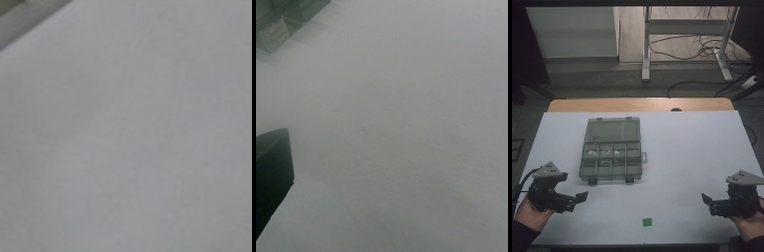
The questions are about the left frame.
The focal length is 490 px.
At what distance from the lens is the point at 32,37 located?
224 mm

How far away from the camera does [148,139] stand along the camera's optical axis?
22.4cm

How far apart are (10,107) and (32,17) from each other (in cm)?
4.9

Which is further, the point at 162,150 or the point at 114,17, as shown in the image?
the point at 114,17

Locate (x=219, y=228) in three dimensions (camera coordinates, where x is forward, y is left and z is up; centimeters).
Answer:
(21.9, -3.7, -4.2)

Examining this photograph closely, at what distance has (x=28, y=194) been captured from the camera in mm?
195

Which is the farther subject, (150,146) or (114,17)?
(114,17)

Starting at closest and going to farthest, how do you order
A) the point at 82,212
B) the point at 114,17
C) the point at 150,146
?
the point at 82,212 < the point at 150,146 < the point at 114,17

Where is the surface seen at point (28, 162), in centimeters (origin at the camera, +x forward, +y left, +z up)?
(20.0, 4.0, -1.5)

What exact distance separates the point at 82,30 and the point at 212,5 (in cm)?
7.6

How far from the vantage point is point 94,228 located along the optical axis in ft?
0.655

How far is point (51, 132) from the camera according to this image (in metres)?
0.209

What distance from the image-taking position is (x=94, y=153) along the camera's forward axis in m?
0.213

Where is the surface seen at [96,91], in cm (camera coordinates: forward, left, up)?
(22.5, 1.4, 1.6)

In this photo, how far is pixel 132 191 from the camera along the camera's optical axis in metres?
0.212

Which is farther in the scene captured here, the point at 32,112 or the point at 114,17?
the point at 114,17

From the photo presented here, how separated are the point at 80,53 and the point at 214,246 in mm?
101

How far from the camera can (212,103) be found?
244 millimetres

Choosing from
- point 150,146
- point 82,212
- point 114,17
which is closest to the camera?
point 82,212

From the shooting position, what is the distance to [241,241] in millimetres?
220

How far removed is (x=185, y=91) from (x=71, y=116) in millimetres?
59

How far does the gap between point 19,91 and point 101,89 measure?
3.8 centimetres

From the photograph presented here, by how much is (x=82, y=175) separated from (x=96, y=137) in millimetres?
19
